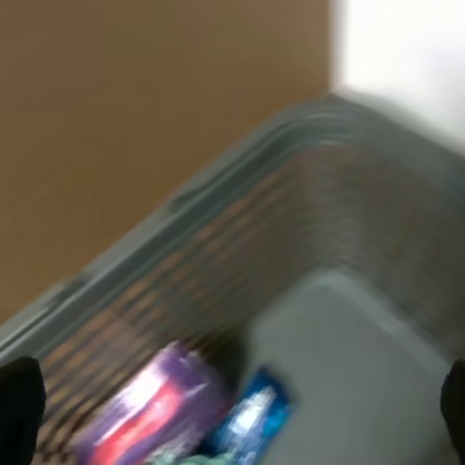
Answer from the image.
<question>How far in front of the tool tip does the blue packet sit along the gripper's pointing direction, ignoring sideways offset, in cm? Digits only.</question>
<answer>25.0</answer>
<question>Is the blue packet left or right of the gripper, and by how much, in cm? Digits only. Positive means right.</question>
<answer>1.9</answer>
<question>To line the tool tip up with the blue packet, do you move up or down in the image?</question>
<answer>down</answer>
